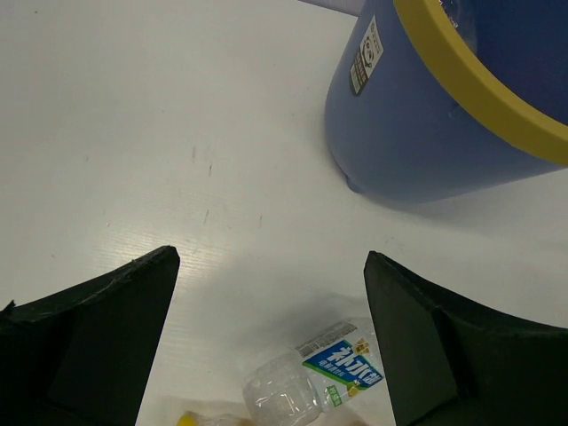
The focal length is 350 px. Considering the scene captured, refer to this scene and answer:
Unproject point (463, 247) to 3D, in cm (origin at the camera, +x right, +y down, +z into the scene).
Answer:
(23.6, 4.1, 45.6)

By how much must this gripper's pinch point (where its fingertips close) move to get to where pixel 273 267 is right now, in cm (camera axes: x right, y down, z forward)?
(-0.6, 4.4, 26.4)

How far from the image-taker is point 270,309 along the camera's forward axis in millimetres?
405

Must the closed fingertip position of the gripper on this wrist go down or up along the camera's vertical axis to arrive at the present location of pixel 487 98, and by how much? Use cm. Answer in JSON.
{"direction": "up", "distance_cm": 7.7}

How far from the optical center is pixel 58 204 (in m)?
0.386

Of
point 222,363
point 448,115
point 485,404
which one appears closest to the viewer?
point 485,404

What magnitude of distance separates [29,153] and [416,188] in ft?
1.382

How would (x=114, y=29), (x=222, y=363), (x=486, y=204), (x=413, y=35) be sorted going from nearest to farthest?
(x=413, y=35) → (x=222, y=363) → (x=114, y=29) → (x=486, y=204)

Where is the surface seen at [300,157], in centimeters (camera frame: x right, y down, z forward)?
(2.1, -7.4, 43.9)

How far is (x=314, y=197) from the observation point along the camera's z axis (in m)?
0.434

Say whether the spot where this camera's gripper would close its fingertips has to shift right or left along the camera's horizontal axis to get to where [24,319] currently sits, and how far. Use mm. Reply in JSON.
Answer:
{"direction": "left", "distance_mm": 47}

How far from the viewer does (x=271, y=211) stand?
1.387 ft

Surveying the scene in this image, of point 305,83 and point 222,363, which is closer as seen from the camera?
point 222,363

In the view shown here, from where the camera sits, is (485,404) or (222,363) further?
(222,363)

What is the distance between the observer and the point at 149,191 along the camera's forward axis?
40.4cm

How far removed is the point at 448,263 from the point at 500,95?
31.8 centimetres

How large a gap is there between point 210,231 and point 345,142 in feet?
0.600

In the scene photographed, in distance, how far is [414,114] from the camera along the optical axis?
0.769ft

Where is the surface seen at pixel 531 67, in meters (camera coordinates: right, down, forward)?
(0.245, -0.148, 0.342)

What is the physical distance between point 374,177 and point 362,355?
0.593 ft

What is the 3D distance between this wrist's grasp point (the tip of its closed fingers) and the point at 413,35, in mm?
139

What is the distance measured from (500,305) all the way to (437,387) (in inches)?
17.89

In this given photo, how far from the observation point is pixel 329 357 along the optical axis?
1.136 feet

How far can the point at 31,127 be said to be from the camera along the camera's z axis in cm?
39.5

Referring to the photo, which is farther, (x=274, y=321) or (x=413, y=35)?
(x=274, y=321)

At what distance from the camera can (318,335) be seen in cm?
40.8

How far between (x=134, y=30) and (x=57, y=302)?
0.451m
